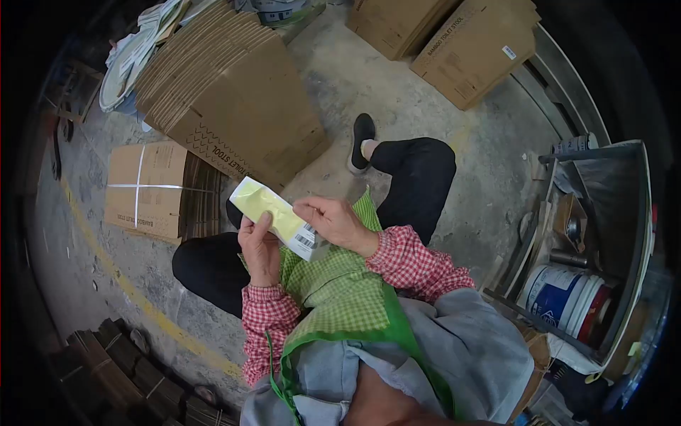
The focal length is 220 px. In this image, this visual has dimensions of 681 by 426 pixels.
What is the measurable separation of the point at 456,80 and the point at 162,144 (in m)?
1.162

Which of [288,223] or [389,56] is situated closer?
[288,223]

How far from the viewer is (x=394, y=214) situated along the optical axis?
1.505 feet

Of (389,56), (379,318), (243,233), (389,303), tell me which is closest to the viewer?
(379,318)

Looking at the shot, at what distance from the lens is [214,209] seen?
74.1 centimetres

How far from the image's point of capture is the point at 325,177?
0.814 meters

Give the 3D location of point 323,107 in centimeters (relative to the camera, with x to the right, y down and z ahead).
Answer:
(-9.4, -44.2, 78.1)

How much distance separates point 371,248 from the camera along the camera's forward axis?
1.100 feet

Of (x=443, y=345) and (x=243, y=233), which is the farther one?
(x=243, y=233)

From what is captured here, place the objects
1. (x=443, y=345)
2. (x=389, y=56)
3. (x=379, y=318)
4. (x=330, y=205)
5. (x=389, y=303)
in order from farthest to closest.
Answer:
(x=389, y=56) → (x=330, y=205) → (x=389, y=303) → (x=379, y=318) → (x=443, y=345)

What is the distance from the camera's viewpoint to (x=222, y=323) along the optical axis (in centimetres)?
79.8

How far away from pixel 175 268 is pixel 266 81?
1.557 ft

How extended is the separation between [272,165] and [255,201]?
0.356 meters

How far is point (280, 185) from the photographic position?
0.774 metres

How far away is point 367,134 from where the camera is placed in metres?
0.772

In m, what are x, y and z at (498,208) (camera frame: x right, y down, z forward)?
(0.760, -0.052, 0.905)

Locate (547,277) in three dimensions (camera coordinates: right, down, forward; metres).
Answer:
(0.854, 0.248, 0.603)

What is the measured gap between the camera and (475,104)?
83.9 cm

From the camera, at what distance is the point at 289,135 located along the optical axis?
0.604m

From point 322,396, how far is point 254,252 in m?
0.243

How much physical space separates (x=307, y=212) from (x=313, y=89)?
68.9 cm

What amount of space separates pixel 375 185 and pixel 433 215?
0.428m

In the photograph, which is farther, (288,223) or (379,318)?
(288,223)
